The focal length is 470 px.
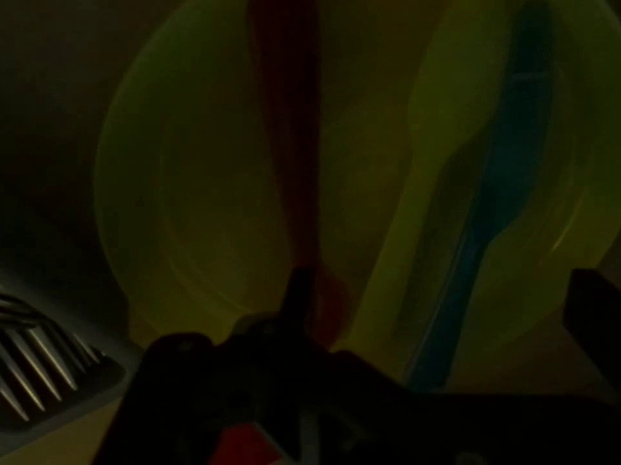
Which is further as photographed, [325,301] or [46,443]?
[46,443]

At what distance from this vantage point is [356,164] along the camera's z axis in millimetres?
168

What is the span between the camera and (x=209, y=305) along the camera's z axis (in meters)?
0.20

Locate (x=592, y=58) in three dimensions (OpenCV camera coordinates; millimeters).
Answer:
(89, -55, 144)

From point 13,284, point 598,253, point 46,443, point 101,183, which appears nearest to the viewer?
point 13,284

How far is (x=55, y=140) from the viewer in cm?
15.4

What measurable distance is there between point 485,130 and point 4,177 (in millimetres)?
155

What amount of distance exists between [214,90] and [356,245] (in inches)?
3.09

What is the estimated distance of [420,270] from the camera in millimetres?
179

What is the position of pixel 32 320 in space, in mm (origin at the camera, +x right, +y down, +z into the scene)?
(-87, 28, 156)

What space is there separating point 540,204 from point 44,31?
0.567ft

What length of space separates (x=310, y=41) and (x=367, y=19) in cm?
1.8

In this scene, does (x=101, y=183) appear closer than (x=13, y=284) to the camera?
No

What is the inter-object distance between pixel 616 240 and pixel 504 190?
77 mm

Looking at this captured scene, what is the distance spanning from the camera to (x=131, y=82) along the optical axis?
0.14 metres

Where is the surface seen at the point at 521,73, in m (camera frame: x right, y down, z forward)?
(0.065, -0.049, 0.142)

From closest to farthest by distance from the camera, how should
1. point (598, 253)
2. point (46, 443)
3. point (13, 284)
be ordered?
point (13, 284)
point (598, 253)
point (46, 443)

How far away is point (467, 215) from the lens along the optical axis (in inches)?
6.57

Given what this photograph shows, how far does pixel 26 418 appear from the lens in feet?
0.54

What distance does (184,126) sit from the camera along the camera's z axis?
0.505 ft

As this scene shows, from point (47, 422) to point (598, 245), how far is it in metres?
0.21

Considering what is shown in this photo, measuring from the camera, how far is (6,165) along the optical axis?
0.16m

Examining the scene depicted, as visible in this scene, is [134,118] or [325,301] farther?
[325,301]
